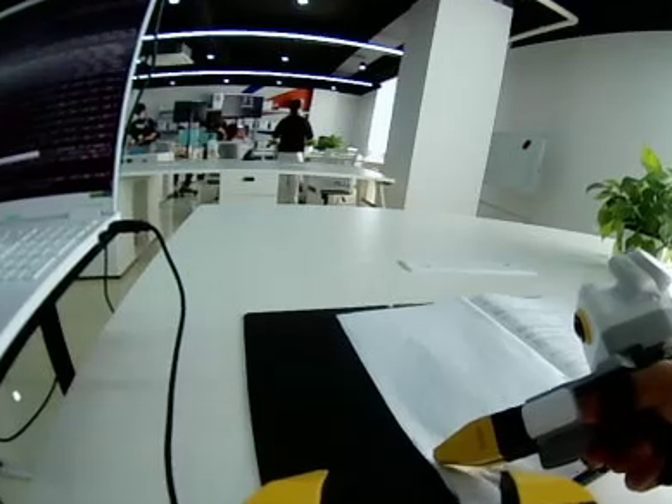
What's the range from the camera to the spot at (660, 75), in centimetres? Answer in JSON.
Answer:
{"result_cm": 177}
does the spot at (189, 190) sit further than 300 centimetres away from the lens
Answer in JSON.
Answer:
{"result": true}
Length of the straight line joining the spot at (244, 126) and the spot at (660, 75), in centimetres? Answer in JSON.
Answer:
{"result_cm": 493}
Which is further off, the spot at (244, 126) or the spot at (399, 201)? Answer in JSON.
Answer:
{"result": "spot at (244, 126)"}
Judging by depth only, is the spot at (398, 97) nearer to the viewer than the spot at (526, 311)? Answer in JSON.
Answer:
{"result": false}
